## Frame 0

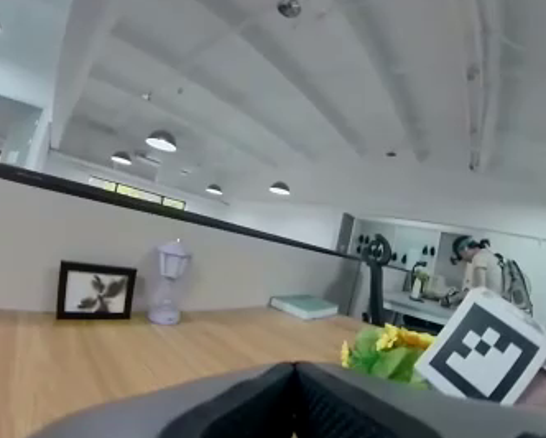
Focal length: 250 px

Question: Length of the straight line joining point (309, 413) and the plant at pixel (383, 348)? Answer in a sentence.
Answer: They're about 0.222 metres apart.

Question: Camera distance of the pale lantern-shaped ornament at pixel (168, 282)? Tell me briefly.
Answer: 0.535 metres, roughly.

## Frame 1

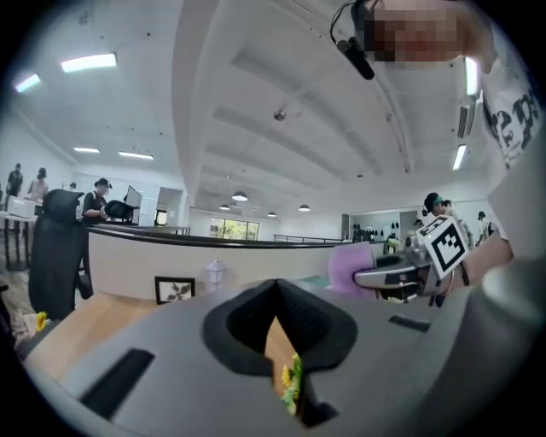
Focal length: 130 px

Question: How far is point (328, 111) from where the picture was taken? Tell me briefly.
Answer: Roughly 2.172 metres.

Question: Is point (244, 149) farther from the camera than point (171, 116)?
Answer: yes

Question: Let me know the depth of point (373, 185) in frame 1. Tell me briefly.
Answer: 4.320 metres or so.

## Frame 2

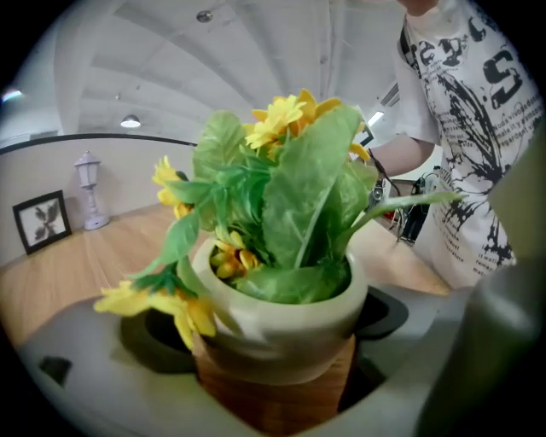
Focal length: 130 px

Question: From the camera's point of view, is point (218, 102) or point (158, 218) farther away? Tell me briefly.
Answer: Point (218, 102).

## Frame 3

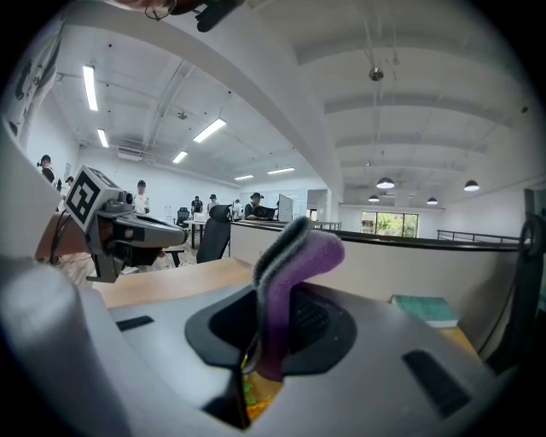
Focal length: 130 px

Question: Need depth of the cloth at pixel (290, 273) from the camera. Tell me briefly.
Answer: 0.075 metres, roughly.

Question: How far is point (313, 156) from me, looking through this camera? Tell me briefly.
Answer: About 2.125 metres.

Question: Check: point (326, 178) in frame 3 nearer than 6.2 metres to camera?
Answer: yes

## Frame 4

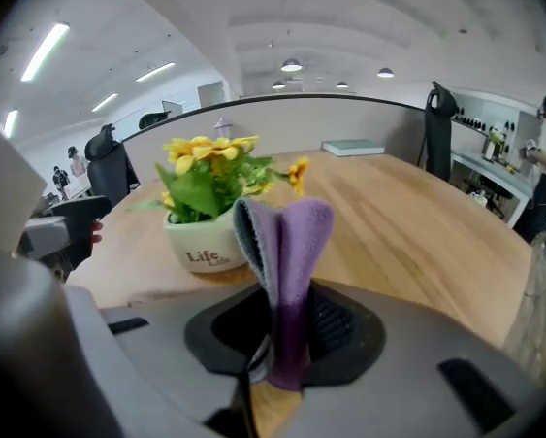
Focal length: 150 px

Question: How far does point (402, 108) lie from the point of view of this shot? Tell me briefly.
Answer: Roughly 0.501 metres from the viewpoint.

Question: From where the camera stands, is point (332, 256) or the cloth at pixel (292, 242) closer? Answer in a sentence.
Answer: The cloth at pixel (292, 242) is closer.

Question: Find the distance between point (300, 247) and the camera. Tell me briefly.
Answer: Somewhere near 0.090 metres.

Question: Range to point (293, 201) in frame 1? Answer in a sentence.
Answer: The depth is 6.307 metres.

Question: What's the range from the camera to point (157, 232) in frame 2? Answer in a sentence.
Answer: The camera is 0.206 metres from point (157, 232) in frame 2.

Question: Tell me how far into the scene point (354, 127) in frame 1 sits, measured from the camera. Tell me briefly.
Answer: 2.421 metres or so.

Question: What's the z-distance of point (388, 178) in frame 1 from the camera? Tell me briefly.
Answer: 3.824 metres or so.

